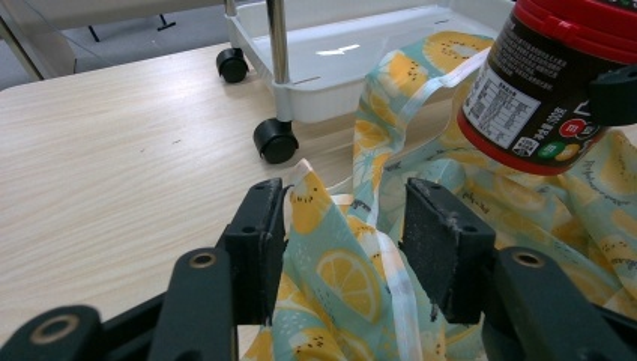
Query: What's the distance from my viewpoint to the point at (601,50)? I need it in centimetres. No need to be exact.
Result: Depth: 12 cm.
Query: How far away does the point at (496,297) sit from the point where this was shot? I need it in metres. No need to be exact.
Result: Roughly 0.07 m from the viewpoint.
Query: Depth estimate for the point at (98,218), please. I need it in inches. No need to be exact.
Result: 10 in from the camera.
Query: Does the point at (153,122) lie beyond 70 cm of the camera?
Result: no
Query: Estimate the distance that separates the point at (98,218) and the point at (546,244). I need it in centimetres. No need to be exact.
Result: Straight line: 32 cm.
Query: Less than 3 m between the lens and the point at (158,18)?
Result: yes
